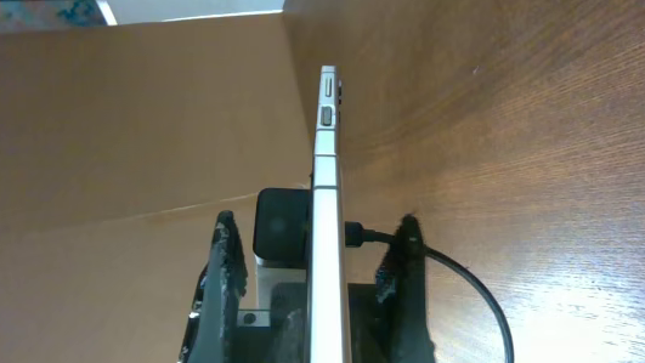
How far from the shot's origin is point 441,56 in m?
0.397

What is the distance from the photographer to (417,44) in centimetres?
43.6

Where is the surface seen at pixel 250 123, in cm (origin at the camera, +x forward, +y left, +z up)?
(88.4, 15.8, 13.0)

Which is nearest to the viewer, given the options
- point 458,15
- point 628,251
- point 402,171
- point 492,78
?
point 628,251

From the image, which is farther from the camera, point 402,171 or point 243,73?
point 243,73

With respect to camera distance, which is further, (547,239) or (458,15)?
(458,15)

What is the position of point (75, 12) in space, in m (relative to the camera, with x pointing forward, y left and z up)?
(2.075, 1.279, 0.878)

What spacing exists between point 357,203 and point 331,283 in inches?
23.89

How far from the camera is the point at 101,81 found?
824 millimetres

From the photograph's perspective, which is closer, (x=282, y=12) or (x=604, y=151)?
(x=604, y=151)

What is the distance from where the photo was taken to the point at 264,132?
889 mm

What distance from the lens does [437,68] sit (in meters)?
0.407

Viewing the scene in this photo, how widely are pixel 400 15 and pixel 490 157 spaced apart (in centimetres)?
21.0

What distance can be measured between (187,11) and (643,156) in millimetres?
867

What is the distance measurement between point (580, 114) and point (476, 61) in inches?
4.45

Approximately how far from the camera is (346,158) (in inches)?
27.64

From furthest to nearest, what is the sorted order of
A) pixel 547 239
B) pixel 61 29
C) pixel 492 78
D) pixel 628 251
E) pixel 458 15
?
1. pixel 61 29
2. pixel 458 15
3. pixel 492 78
4. pixel 547 239
5. pixel 628 251

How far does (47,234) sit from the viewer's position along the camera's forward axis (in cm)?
76.8

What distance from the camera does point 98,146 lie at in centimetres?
80.7

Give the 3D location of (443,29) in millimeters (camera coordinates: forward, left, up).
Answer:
(388, -121, 150)

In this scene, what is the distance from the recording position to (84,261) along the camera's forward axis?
0.776 metres

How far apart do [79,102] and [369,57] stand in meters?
0.616

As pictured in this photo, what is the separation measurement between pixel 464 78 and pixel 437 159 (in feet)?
0.322
